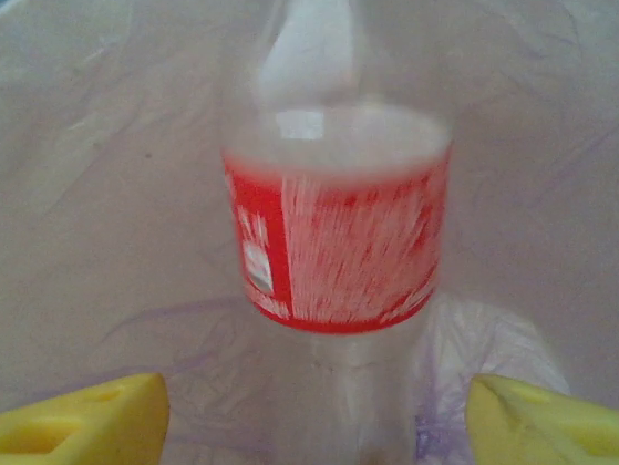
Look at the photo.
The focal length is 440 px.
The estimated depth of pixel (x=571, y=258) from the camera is 21.8 centimetres.
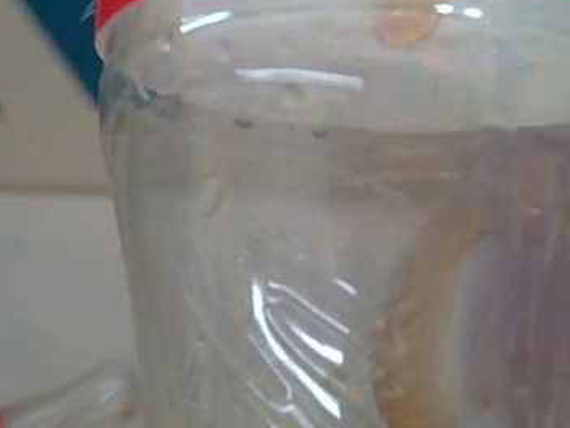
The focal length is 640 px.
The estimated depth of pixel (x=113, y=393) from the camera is 55.1 centimetres.
